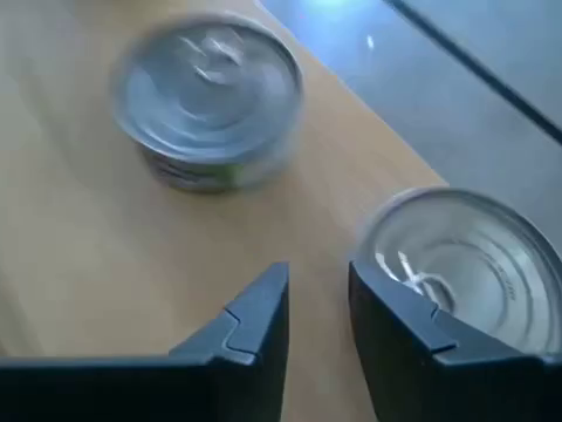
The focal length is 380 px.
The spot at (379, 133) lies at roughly 208 mm from the camera.
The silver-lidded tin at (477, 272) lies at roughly 144 mm from the camera.
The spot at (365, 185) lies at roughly 194 mm from the camera.
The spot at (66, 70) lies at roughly 213 mm from the camera.
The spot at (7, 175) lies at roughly 185 mm from the camera.
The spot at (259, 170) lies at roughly 184 mm from the camera.
